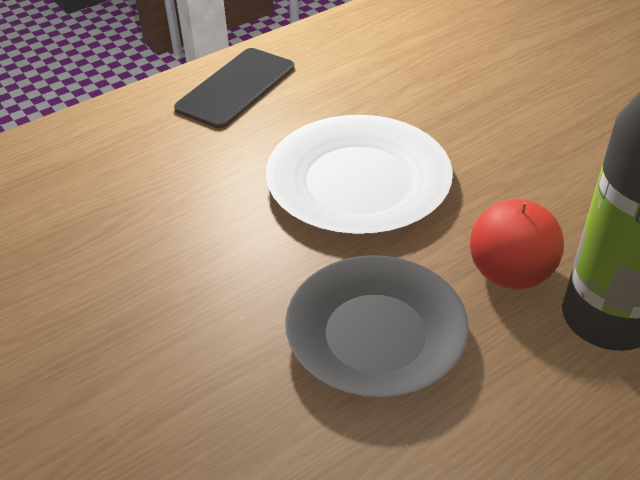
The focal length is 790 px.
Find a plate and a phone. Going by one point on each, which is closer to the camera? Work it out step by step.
Plate: at (376, 326), depth ~ 64.5 cm
Phone: at (234, 87), depth ~ 89.4 cm
Comparison: 64.5 < 89.4
Answer: plate
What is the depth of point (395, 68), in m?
0.930
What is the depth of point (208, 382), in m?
0.614
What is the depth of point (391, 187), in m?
0.770
